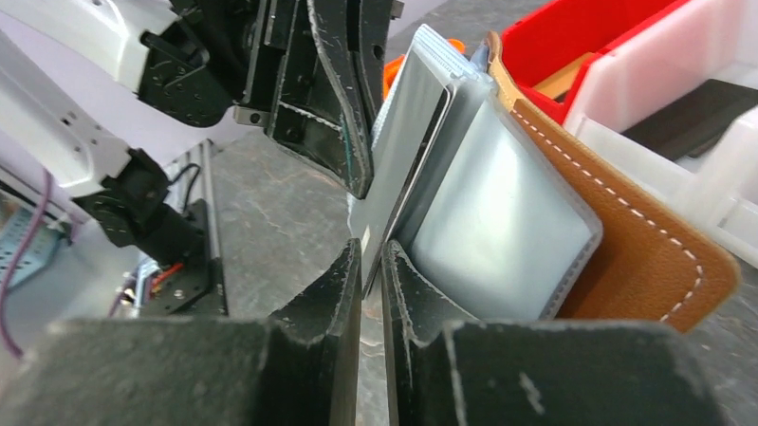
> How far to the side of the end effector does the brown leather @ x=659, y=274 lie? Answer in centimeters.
right by 6.6
